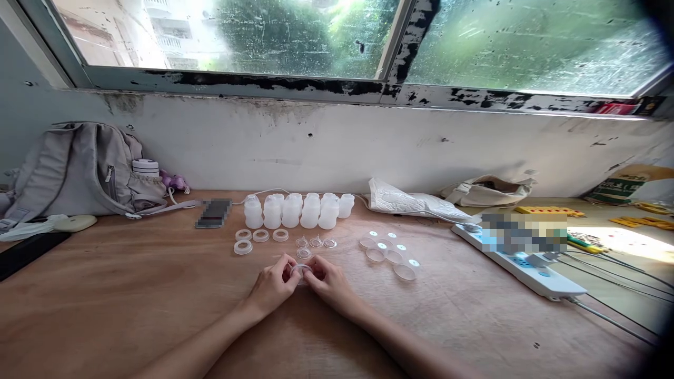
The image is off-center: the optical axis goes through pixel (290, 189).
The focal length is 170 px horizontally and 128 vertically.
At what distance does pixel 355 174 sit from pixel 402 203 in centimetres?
21.5

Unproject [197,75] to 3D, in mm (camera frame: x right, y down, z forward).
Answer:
(-261, -424, 467)

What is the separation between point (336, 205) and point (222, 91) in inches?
21.81

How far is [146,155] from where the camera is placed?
0.612 meters

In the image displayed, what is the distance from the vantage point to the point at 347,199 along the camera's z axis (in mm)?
505

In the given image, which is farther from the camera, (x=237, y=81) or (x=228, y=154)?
(x=228, y=154)

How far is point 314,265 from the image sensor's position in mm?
329

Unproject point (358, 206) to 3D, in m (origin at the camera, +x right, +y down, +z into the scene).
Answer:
(0.248, 0.078, 0.613)

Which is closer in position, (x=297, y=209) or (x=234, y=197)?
(x=297, y=209)

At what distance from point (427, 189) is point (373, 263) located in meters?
0.549

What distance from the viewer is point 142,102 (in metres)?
0.481

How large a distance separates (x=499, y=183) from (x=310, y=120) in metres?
0.856

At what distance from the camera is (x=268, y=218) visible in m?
0.466

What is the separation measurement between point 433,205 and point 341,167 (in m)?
0.344

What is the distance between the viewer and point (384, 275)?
36.6 centimetres

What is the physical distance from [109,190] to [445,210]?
1.055m

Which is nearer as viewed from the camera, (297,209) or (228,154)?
(297,209)

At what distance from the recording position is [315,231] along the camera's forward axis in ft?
1.604

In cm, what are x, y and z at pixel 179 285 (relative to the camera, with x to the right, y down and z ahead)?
(-21.9, 24.8, 33.0)

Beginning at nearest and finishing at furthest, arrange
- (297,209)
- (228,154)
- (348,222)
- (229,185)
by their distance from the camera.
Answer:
(297,209)
(348,222)
(228,154)
(229,185)

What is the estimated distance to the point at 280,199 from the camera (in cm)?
45.1

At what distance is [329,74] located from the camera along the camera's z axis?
0.486 m

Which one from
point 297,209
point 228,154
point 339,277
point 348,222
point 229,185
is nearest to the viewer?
point 339,277
